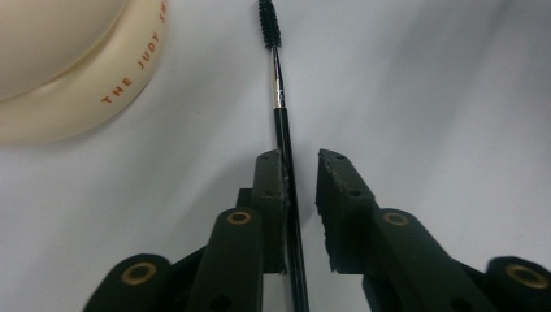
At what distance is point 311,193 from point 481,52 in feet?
0.373

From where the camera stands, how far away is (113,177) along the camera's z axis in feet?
0.367

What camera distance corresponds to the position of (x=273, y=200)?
2.88 inches

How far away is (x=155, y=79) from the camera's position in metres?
0.122

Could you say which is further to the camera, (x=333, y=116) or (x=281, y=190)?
(x=333, y=116)

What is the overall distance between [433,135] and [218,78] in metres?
0.101

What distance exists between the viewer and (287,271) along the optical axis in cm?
11.1

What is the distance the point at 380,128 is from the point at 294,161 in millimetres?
43

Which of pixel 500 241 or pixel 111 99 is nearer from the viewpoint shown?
pixel 111 99

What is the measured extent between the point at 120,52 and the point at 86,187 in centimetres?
5.5

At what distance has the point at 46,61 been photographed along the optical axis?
0.235ft

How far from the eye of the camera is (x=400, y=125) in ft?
0.422

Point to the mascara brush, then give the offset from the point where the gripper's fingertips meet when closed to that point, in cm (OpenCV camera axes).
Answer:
[280,122], offset (-0.8, -2.2, 0.8)

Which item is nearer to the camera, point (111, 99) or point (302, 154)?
point (111, 99)

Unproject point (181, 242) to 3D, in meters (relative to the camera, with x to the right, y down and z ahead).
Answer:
(-0.037, 0.034, 0.110)

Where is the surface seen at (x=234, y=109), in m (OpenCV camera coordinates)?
(-0.018, -0.020, 0.122)

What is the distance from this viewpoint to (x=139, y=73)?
0.103 m

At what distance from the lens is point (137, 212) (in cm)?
11.0
